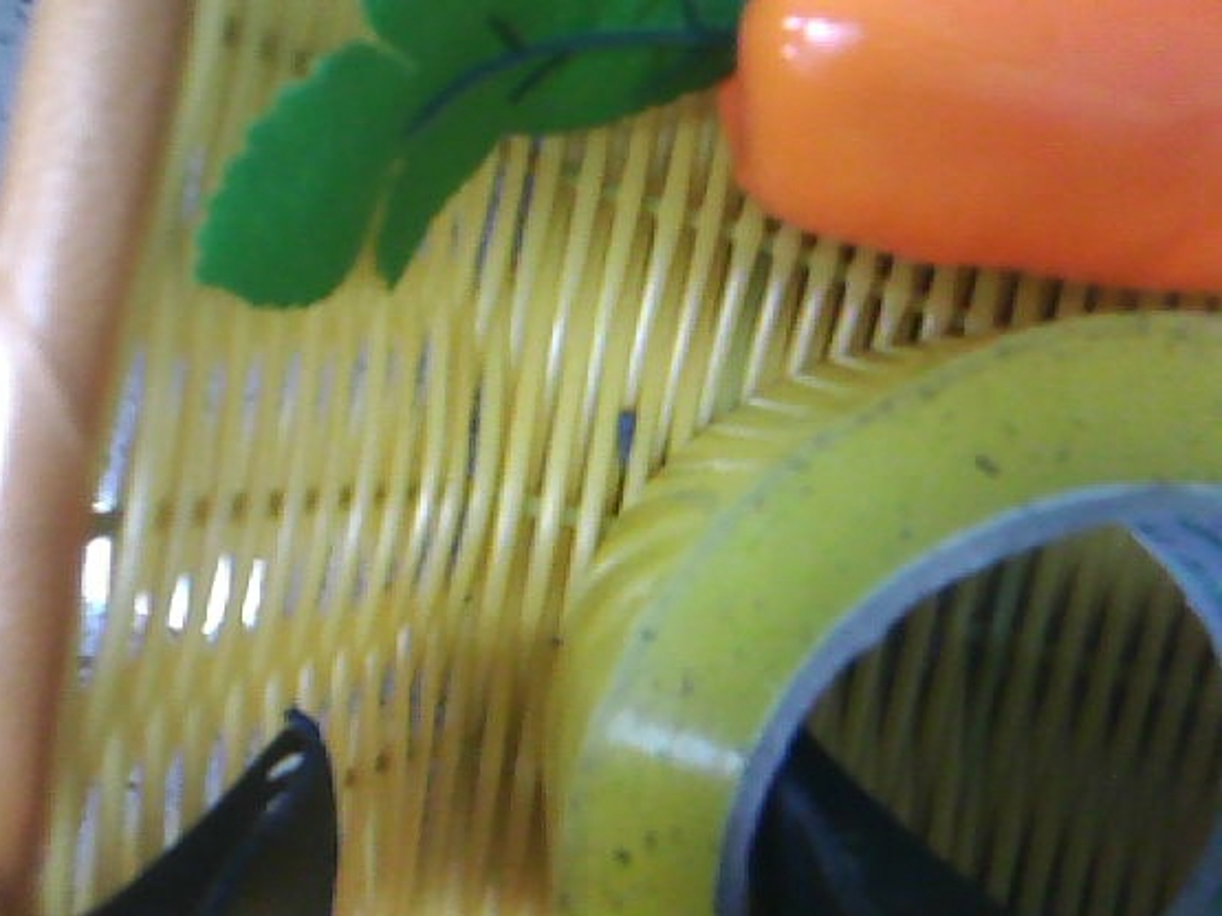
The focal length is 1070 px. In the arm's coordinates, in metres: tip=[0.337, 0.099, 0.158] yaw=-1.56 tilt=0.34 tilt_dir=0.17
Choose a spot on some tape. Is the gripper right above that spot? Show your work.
Tape: pixel (897, 474)
Where the gripper would land: (532, 798)
Gap right in the image ≈ 0.035 m
Gap up in the image ≈ 0.034 m
Image right, in the arm's axes = (cos(yaw), sin(yaw)) = (cos(-1.56), sin(-1.56)) = (0.011, -1.000)
Image up, in the arm's axes = (-sin(yaw), cos(yaw)) = (1.000, 0.011)
Move = gap right × image right + gap up × image up = 0.035 × (0.011, -1.000) + 0.034 × (1.000, 0.011) = (0.034, -0.035) m
Goal = tip + move = (0.337, 0.099) + (0.034, -0.035) = (0.371, 0.064) m
Length of the move = √(0.034² + (-0.035)²) = 0.049 m
Lined up (within 0.02 m)? 0.049 ≥ 0.02, so no
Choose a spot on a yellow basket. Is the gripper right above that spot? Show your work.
Yellow basket: pixel (353, 496)
Where the gripper would land: (532, 798)
Gap right in the image ≈ -0.022 m
Gap up in the image ≈ 0.033 m
Image right, in the arm's axes = (cos(yaw), sin(yaw)) = (cos(-1.56), sin(-1.56)) = (0.011, -1.000)
Image up, in the arm's axes = (-sin(yaw), cos(yaw)) = (1.000, 0.011)
Move = gap right × image right + gap up × image up = -0.022 × (0.011, -1.000) + 0.033 × (1.000, 0.011) = (0.033, 0.022) m
Goal = tip + move = (0.337, 0.099) + (0.033, 0.022) = (0.370, 0.121) m
Length of the move = √(0.033² + 0.022²) = 0.040 m
Lined up (within 0.02 m)? 0.040 ≥ 0.02, so no
